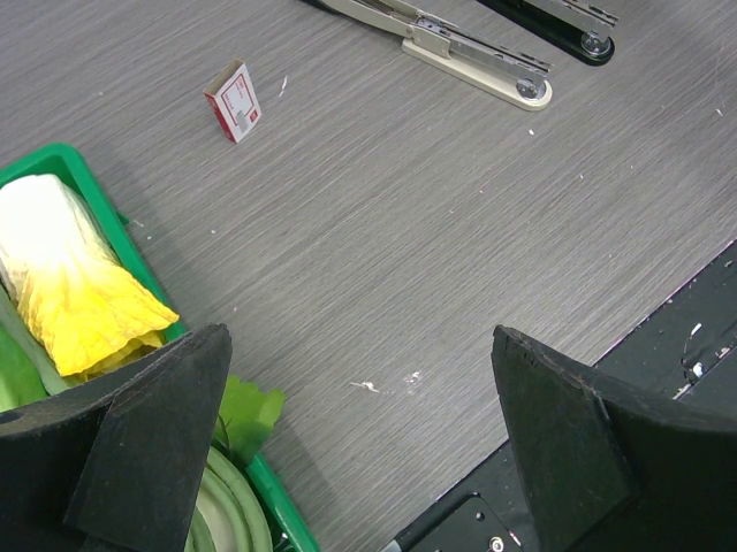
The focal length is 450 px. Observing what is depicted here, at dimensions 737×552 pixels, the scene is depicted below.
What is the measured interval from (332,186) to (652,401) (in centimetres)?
35.1

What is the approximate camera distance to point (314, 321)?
0.375 metres

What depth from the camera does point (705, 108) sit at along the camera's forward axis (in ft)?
1.426

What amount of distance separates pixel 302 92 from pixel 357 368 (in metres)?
0.266

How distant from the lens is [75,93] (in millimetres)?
429

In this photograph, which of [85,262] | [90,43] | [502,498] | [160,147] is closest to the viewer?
[85,262]

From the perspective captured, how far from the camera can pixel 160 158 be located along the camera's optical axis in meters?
0.413

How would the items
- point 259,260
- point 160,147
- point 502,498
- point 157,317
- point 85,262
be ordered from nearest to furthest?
point 157,317
point 85,262
point 502,498
point 259,260
point 160,147

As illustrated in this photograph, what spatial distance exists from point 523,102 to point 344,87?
6.72 inches

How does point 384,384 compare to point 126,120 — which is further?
point 126,120

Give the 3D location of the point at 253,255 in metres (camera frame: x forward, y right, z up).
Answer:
(0.389, -0.100, 0.020)

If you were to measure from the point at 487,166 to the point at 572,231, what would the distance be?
9.6 cm

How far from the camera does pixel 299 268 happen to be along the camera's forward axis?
0.387m

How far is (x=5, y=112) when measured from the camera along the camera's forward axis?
16.65 inches

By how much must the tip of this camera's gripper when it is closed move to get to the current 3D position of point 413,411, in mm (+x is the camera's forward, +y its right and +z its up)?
(209, 38, -87)

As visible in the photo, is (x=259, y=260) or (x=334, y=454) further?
(x=259, y=260)

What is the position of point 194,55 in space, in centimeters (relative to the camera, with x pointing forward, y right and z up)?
(44.2, -17.3, 22.0)

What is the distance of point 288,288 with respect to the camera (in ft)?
1.255

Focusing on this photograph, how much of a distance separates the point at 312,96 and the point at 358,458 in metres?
0.328

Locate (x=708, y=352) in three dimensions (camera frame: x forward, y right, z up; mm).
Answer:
(372, 283, -62)

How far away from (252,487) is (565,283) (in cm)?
29.3

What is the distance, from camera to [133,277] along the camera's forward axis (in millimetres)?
308

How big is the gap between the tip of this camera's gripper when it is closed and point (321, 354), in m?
0.226

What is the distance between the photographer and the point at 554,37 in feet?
1.460

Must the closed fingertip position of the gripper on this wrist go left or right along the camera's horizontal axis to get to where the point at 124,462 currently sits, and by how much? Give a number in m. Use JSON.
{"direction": "left", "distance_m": 0.042}

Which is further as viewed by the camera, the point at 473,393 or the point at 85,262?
the point at 473,393

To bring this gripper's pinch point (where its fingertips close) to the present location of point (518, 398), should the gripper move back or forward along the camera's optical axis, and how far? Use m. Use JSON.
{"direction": "back", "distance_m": 0.026}
